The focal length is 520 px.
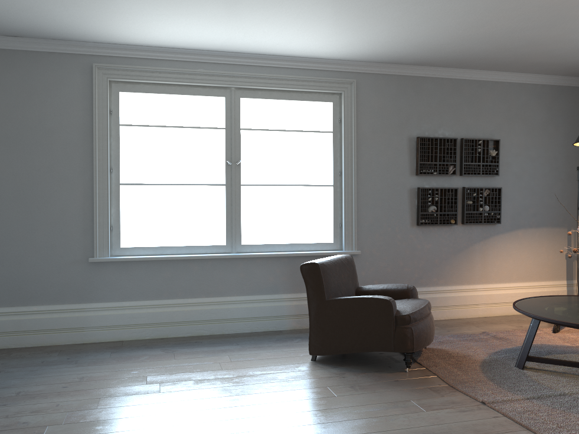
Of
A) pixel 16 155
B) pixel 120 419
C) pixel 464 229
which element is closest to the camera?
pixel 120 419

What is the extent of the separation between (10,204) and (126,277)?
3.93ft

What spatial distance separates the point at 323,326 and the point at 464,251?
2.45 meters

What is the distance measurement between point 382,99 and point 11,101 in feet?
11.8

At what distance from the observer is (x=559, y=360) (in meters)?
3.80

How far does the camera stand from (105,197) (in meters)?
4.85

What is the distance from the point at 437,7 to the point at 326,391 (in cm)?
292

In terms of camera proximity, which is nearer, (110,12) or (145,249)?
(110,12)

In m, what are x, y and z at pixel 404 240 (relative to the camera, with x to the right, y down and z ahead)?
(1.23, 0.26, 5.63)

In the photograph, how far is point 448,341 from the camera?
4.62 meters

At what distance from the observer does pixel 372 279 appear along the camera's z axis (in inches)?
218

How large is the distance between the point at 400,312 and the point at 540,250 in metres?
3.03

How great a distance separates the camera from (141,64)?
4.93m

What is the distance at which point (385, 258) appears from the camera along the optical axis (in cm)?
557

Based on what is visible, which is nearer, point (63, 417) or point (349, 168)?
point (63, 417)

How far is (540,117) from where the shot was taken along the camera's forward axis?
604 cm

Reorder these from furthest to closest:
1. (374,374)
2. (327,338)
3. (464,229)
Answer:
1. (464,229)
2. (327,338)
3. (374,374)

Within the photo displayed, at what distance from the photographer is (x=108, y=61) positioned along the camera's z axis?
486 cm

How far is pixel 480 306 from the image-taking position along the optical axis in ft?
19.1

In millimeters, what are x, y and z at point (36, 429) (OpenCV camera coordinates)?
(-1397, 1174, 2911)

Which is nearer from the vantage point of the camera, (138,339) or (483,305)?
(138,339)

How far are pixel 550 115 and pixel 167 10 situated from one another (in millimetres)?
4510

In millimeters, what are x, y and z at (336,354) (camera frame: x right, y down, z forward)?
(366, 1066, 4062)
